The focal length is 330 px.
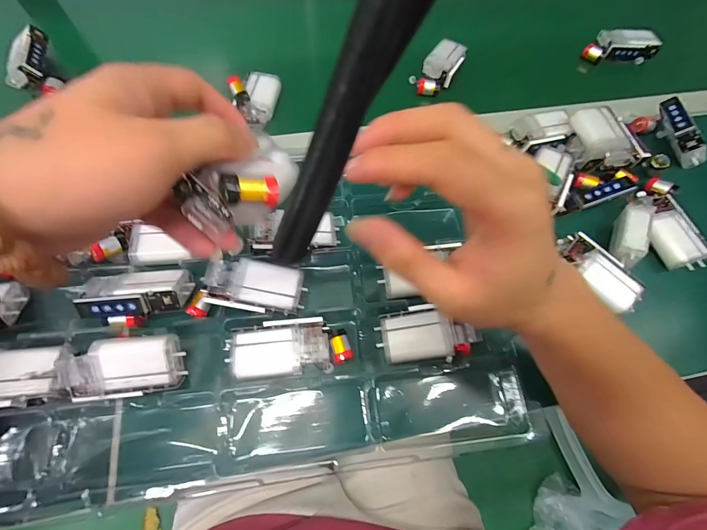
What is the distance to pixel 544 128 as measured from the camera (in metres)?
0.383

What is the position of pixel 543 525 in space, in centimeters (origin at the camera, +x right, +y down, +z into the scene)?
(47.7, 65.3, 82.0)

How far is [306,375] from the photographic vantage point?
0.277 m

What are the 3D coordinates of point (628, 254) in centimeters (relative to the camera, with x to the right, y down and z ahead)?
(25.9, -1.0, 30.8)

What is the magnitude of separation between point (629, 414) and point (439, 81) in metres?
0.404

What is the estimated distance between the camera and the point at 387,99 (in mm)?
1096

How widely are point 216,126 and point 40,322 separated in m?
0.294

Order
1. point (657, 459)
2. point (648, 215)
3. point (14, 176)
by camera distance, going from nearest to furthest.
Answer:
point (14, 176)
point (657, 459)
point (648, 215)

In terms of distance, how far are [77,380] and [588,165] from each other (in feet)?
1.765

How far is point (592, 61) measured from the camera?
0.493 metres

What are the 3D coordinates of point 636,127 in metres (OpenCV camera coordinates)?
(0.355, -0.173, 0.411)

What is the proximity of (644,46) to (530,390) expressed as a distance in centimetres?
55.7

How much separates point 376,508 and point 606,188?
44.0 cm

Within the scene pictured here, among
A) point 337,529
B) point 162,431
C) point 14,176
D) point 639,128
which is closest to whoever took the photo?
point 14,176

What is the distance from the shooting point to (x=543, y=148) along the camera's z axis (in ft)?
1.255

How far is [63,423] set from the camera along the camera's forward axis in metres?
0.250

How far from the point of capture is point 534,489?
0.859 metres

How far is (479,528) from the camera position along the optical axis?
16.44 inches

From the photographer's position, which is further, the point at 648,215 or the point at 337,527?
the point at 337,527

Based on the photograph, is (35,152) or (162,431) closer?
(35,152)

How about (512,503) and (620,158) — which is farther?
(512,503)

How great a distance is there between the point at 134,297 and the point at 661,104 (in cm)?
62.2

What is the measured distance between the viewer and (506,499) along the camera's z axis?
0.870 m
